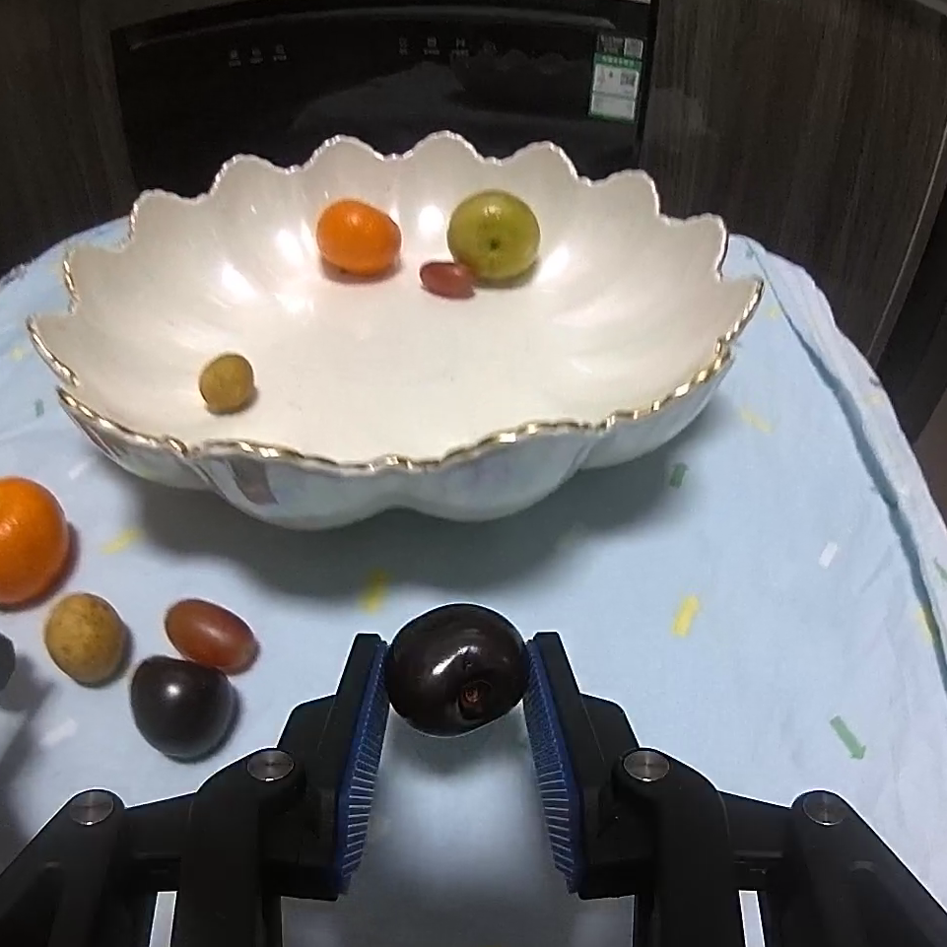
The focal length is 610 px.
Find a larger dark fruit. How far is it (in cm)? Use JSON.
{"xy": [459, 663], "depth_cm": 10.9}
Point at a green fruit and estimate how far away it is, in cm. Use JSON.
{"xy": [493, 233], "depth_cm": 28.1}
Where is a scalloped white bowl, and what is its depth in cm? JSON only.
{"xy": [394, 392], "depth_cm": 24.2}
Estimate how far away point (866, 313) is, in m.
0.545
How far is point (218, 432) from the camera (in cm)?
22.1
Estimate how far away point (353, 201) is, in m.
0.293
